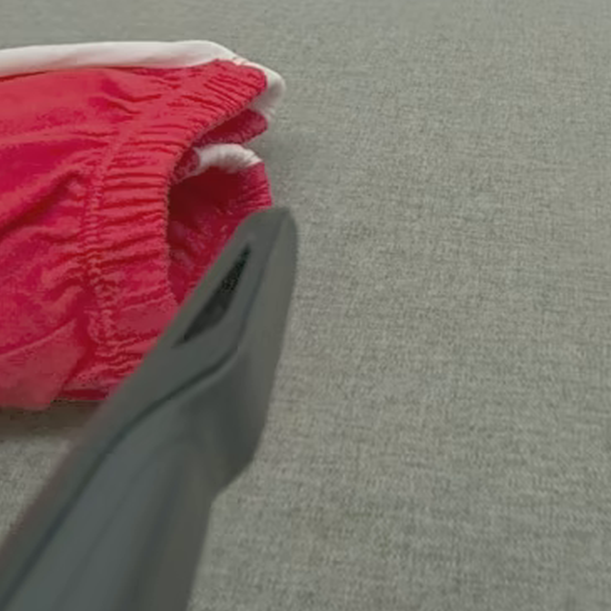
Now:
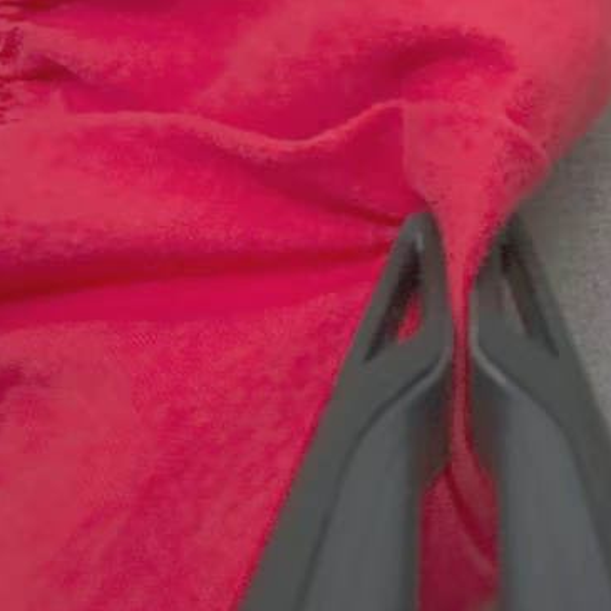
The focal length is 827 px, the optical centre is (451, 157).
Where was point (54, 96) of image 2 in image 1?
hidden
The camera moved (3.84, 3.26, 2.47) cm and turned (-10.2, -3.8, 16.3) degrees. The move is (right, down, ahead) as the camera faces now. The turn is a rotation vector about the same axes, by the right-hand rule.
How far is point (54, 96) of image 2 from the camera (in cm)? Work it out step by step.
In image 1: hidden, so can't triangulate
Depth ≈ 14.7 cm
